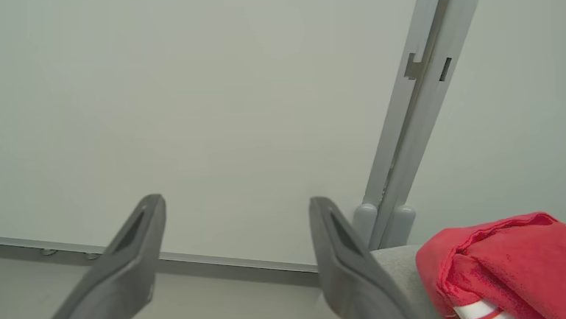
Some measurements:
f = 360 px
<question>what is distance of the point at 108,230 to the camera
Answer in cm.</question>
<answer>Its depth is about 69 centimeters.</answer>
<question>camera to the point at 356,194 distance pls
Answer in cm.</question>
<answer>Somewhere near 69 centimeters.</answer>
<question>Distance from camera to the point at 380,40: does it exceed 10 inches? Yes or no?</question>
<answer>Yes.</answer>
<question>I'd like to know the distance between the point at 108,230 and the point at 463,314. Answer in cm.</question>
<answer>About 66 centimeters.</answer>
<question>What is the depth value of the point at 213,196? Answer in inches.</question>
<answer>It's about 27 inches away.</answer>
